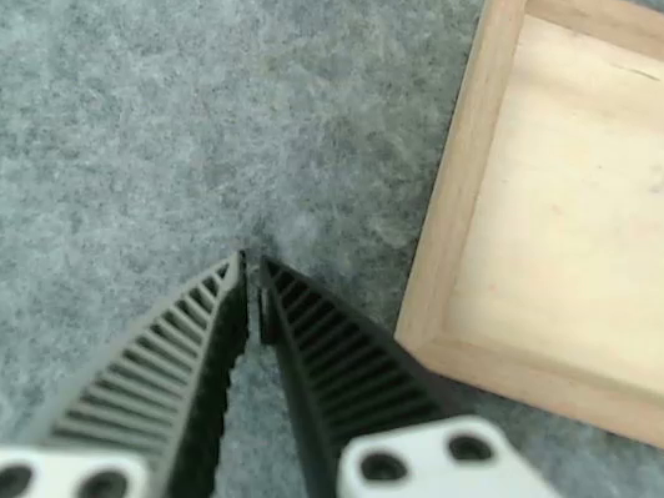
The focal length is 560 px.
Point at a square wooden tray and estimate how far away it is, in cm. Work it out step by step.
Location: (456, 181)
Opposite edges: (547, 410), (656, 11)
Apparent span = √((656 − 547)² + (410 − 11)²) = 414 px
True span ≈ 12.3 cm
Distance = focal length × true span / apparent span = 560 × 12.3 / 414 = 16.6 cm
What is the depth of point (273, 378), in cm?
15.7
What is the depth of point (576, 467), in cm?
15.8
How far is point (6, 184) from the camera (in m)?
0.16
